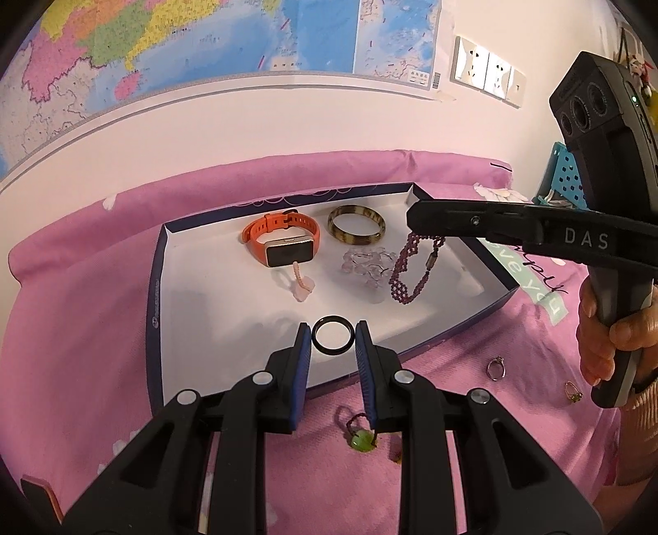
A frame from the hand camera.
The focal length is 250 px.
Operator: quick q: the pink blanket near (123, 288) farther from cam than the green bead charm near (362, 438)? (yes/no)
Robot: Yes.
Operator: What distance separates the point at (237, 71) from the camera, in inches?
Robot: 8.2 in.
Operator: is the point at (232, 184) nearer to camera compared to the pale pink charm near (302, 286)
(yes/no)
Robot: No.
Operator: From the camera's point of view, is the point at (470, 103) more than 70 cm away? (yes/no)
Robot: No.
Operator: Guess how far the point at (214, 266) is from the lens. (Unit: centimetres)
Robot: 21.2 cm.
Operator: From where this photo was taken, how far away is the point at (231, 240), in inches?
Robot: 9.4 in.
